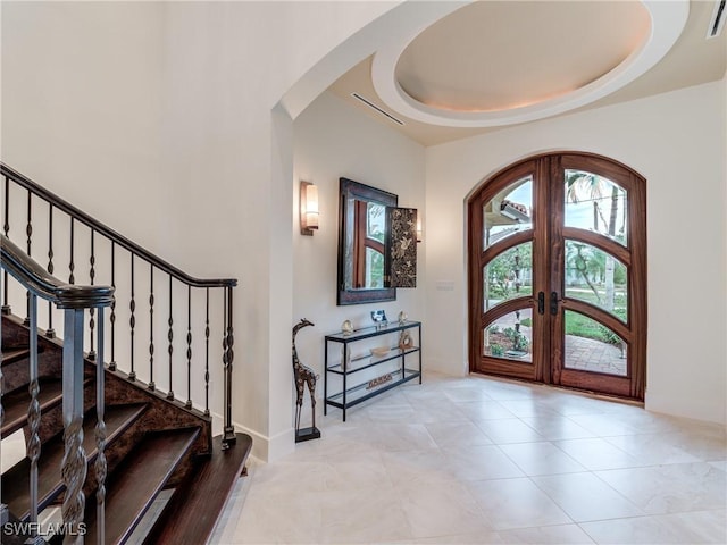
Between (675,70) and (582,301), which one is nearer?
(675,70)

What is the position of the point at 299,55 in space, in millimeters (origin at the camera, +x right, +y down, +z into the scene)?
(-420, -1424, 2369)

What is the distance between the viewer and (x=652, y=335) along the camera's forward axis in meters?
3.51

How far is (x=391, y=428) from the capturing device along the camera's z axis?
119 inches

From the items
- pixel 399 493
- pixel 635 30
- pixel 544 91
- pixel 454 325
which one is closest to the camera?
pixel 399 493

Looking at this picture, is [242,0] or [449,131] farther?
[449,131]

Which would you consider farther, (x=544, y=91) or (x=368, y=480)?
(x=544, y=91)

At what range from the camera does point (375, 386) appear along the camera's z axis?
3.76 metres

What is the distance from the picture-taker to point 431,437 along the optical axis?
2.85 m

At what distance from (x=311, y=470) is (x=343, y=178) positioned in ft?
8.28

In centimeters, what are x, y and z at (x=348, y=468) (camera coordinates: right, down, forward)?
(-10, 130, 240)

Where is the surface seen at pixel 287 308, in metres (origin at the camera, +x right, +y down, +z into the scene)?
(-0.55, 0.26, 2.64)

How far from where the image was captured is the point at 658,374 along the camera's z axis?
137 inches

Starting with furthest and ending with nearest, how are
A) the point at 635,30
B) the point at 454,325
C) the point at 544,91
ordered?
the point at 454,325, the point at 544,91, the point at 635,30

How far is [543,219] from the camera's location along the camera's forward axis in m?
4.20

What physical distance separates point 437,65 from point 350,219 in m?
1.62

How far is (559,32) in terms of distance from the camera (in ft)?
9.28

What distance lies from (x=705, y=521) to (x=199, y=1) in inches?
197

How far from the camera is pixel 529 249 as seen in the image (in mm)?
4324

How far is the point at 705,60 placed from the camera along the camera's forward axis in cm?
289

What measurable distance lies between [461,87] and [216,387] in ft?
12.0

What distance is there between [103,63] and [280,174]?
2.13 metres

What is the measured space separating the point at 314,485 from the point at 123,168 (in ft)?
10.1
